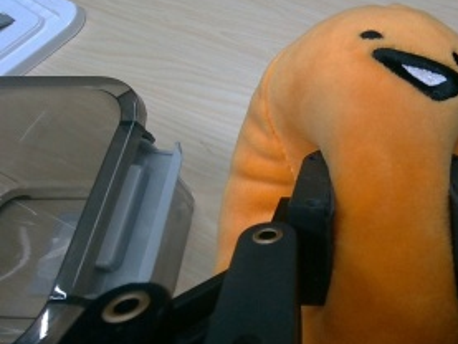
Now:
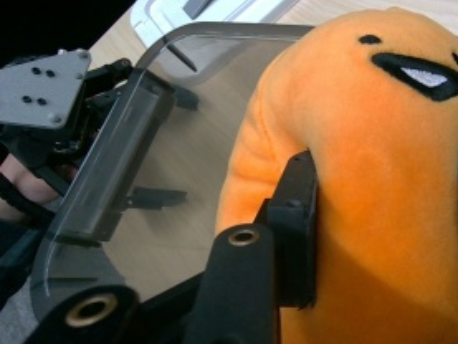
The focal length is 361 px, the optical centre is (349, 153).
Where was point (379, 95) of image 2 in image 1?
moved
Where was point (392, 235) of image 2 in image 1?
moved
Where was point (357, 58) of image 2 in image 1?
moved
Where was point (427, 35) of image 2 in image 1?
moved
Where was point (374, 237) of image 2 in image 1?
moved
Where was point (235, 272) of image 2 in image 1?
on the gripper
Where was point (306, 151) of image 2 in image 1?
moved
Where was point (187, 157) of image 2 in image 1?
out of view
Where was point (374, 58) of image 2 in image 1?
moved
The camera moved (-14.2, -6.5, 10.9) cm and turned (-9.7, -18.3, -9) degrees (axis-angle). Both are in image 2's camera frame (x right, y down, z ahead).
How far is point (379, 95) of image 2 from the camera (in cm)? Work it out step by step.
In image 1: it moved, so can't triangulate
Estimated depth ≈ 8.3 cm
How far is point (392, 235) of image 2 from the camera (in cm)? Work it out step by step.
In image 1: it moved, so can't triangulate
Estimated depth ≈ 7.8 cm
